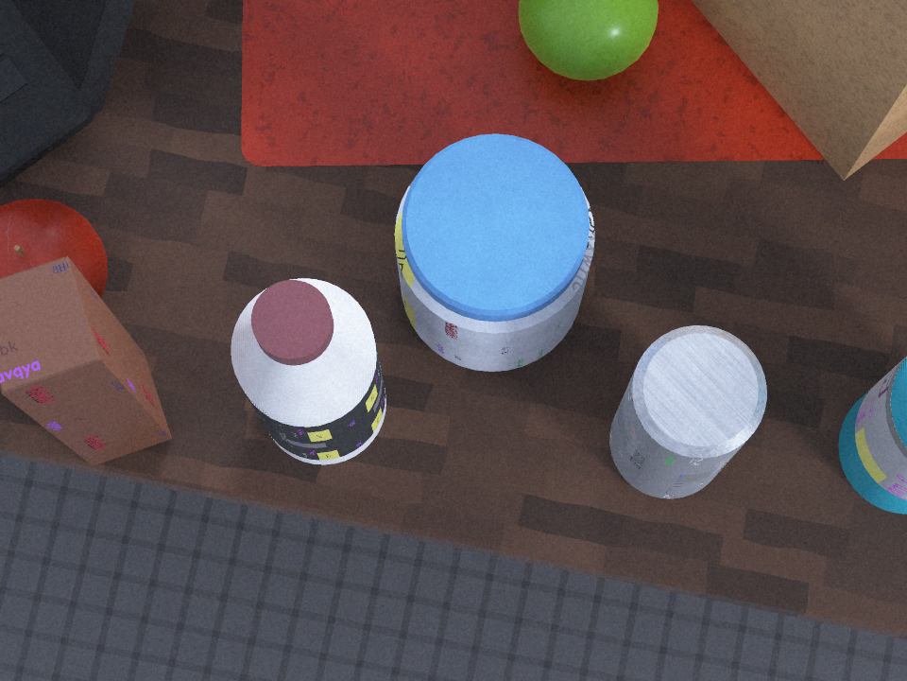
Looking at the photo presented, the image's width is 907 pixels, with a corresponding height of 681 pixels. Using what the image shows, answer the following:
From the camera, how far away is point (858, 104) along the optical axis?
0.871 metres

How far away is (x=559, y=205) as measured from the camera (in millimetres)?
832

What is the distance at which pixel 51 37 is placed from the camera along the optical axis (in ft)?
3.060

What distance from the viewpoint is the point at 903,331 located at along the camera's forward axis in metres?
0.934

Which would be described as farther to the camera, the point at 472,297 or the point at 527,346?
the point at 527,346

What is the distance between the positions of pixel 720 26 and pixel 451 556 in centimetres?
66.1

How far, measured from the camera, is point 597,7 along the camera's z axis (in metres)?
0.905

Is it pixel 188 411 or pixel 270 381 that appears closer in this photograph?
pixel 270 381

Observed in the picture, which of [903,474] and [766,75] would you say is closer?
[903,474]

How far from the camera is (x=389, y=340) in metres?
0.934

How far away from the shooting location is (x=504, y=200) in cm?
83.3

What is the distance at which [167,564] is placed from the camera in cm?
152.5

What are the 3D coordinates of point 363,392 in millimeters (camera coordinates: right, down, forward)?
(-36, 21, 812)

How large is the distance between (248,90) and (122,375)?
0.210 m

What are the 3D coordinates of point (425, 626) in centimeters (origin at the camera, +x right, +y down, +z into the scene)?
(-2.1, 21.3, 151.5)

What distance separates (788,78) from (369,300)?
0.216 metres

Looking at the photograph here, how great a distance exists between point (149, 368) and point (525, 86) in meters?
0.220
